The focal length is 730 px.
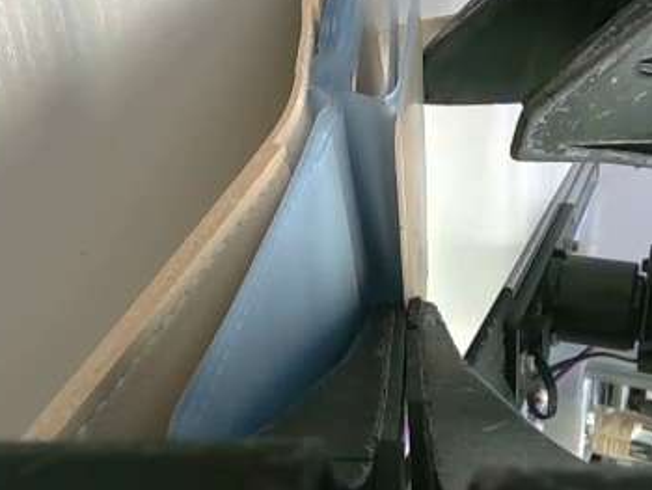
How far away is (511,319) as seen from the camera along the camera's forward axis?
420 mm

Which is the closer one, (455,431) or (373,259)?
(455,431)

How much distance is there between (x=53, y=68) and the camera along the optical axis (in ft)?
0.368

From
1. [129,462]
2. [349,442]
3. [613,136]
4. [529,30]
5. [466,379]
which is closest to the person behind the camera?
[129,462]

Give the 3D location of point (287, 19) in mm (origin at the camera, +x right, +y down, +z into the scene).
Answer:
(-9, -52, 169)

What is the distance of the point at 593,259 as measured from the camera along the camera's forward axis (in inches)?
19.28

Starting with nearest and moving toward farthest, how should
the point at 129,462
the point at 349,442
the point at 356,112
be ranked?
the point at 129,462 → the point at 349,442 → the point at 356,112

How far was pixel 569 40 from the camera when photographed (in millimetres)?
198

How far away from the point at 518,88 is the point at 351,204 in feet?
0.314

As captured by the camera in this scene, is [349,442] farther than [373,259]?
No

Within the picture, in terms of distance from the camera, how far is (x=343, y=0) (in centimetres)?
16.7

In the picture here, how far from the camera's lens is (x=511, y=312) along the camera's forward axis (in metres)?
0.424

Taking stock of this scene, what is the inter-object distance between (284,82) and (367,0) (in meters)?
0.046

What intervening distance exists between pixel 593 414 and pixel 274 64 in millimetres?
965

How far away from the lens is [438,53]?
0.178 metres

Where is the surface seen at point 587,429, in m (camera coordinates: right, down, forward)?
(0.352, 0.248, 0.952)

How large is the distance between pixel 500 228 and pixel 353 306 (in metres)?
0.284

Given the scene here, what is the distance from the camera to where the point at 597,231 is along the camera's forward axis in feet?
2.602

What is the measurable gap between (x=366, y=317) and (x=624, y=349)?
1.302 feet

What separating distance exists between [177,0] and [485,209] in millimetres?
249

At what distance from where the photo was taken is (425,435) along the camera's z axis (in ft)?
0.266

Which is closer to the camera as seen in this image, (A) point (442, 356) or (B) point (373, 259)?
(A) point (442, 356)

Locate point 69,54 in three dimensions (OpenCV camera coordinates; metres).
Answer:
(-0.039, -0.029, 0.115)
